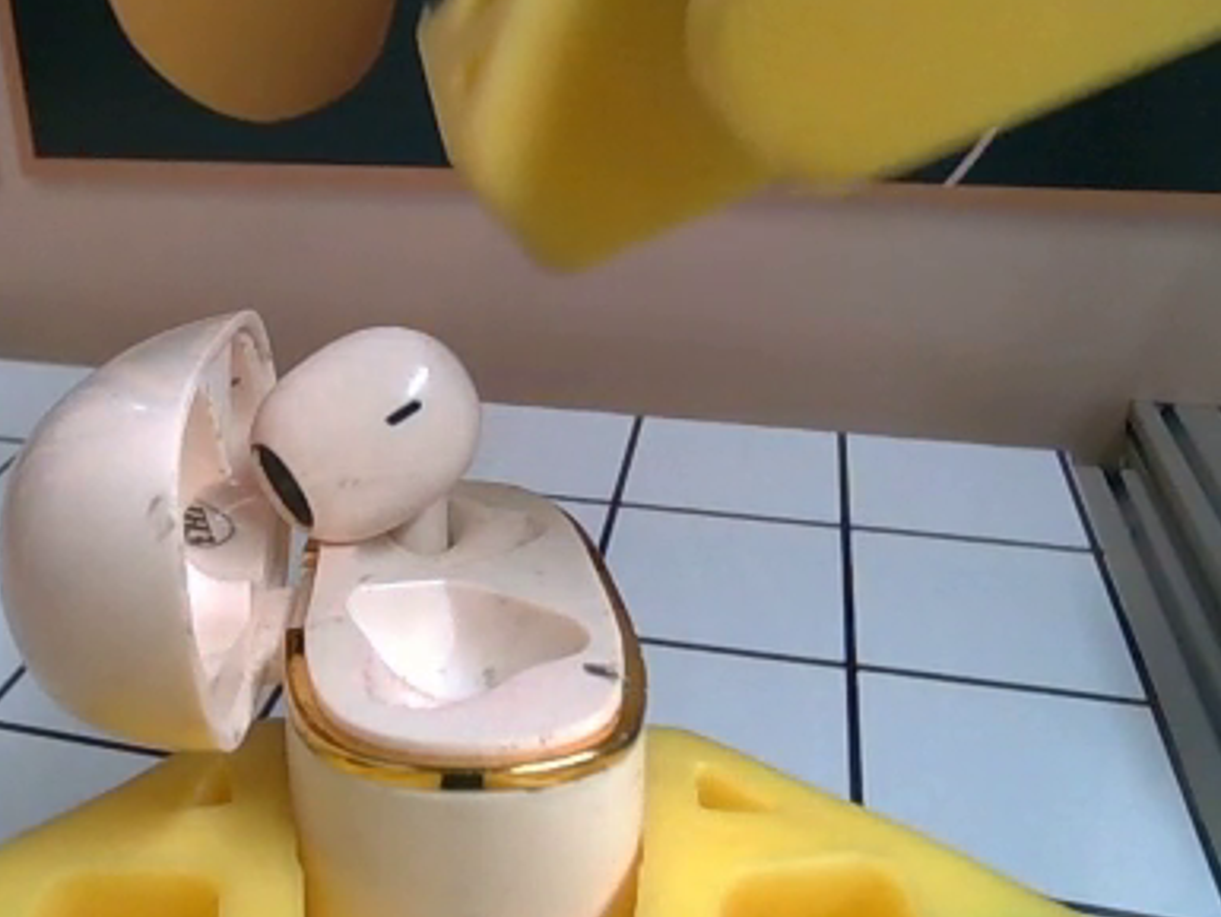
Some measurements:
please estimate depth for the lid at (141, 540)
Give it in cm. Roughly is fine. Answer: 8
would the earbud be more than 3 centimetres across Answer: no
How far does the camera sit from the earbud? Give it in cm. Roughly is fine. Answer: 9
